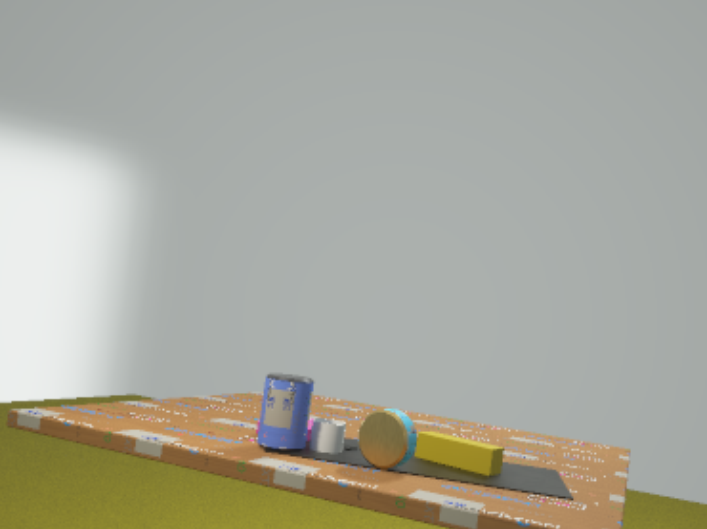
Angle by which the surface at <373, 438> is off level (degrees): 90
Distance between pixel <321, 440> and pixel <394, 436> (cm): 13.8
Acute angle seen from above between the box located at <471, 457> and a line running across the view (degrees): 39
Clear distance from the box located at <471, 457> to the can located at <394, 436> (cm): 10.1
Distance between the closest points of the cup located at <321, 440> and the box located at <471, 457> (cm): 12.0
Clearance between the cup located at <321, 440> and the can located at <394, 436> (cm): 5.2
